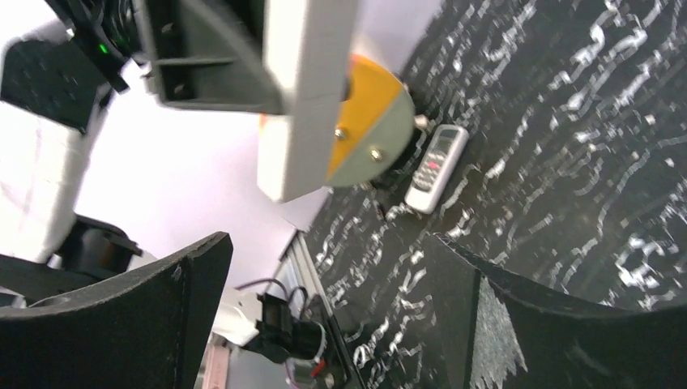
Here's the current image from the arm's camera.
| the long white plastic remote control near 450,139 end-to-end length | 13.6 cm |
